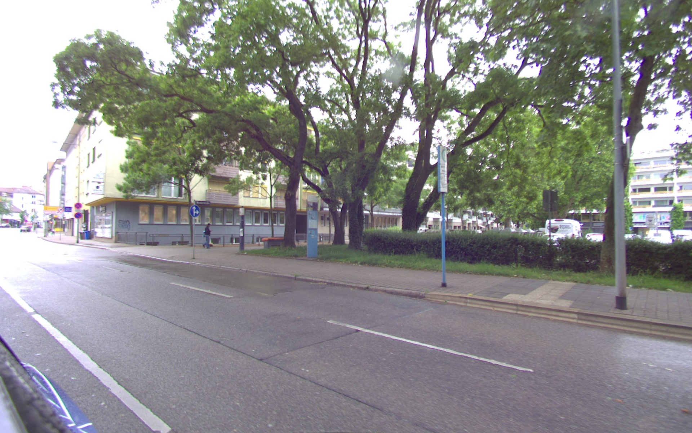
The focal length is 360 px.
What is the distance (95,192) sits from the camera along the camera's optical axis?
29733 millimetres

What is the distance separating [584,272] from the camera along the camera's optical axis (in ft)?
38.1

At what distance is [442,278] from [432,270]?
163cm

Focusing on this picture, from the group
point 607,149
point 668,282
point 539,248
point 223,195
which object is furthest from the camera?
point 607,149

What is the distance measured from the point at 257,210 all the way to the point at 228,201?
535cm

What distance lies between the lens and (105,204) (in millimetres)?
34414

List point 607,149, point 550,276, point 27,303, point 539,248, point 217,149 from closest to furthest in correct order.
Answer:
point 27,303, point 550,276, point 539,248, point 217,149, point 607,149

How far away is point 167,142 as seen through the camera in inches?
839

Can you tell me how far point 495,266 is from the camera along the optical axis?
37.2ft

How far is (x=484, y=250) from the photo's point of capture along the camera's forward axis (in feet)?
44.4

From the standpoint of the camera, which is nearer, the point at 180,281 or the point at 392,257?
the point at 180,281

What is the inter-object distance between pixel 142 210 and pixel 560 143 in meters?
34.9

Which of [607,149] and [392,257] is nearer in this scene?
[392,257]

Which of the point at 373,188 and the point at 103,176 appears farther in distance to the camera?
the point at 103,176

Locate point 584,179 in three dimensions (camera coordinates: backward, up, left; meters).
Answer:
(-49.82, 4.84, -33.76)

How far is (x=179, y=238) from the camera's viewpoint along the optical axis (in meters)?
35.9

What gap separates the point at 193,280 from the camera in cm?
1072

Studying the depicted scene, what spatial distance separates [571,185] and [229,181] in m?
45.8

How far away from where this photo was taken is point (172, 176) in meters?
29.2

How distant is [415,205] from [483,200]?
413 cm

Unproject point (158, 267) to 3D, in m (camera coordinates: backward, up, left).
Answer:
(-14.41, -2.03, 7.29)

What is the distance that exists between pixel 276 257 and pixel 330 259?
3.45 m

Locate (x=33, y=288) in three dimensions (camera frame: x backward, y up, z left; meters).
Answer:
(-8.73, -1.72, 7.47)
